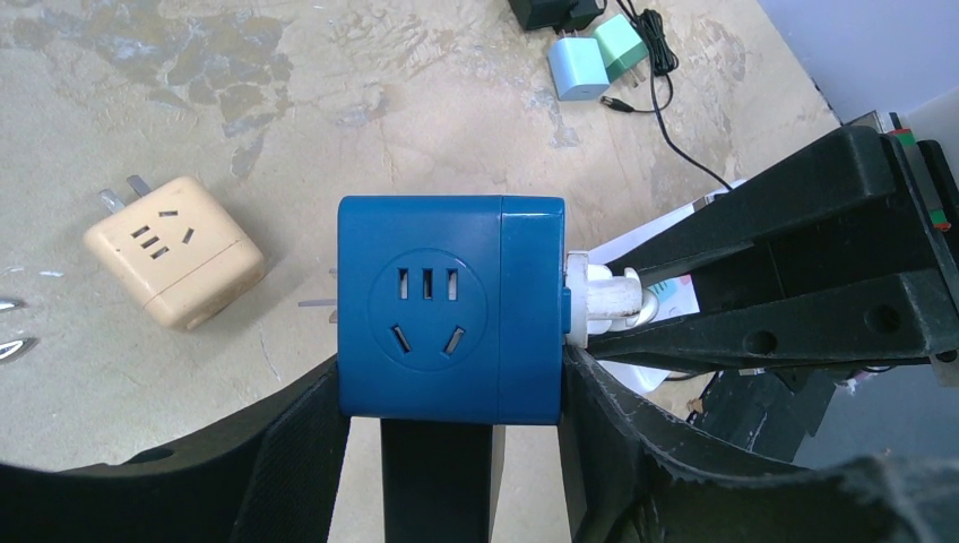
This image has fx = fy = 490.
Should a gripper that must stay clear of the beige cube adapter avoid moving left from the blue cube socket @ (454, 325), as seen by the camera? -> yes
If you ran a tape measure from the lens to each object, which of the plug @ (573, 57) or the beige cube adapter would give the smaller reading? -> the beige cube adapter
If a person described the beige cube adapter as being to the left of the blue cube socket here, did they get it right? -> yes
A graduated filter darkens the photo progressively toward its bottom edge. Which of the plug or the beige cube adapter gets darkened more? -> the beige cube adapter
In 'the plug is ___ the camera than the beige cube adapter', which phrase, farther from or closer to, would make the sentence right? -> farther from
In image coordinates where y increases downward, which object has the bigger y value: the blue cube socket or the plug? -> the blue cube socket
